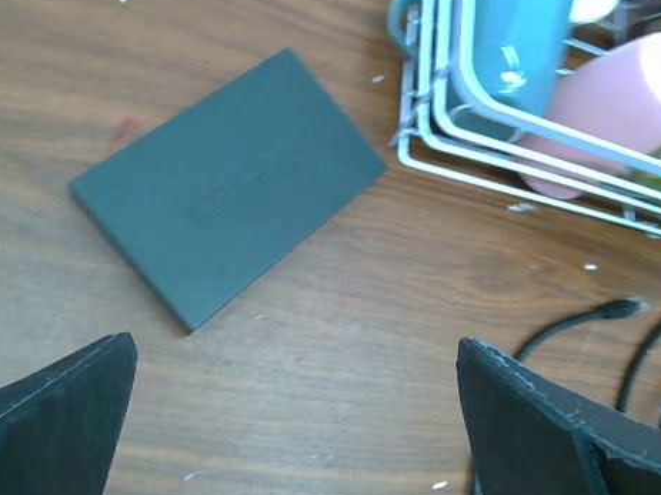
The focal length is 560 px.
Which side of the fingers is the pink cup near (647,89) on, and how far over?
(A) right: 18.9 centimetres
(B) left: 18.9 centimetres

(A) right: 18.9 centimetres

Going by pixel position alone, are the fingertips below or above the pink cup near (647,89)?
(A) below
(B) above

(A) below

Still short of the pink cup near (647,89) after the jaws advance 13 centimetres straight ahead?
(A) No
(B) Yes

(B) Yes

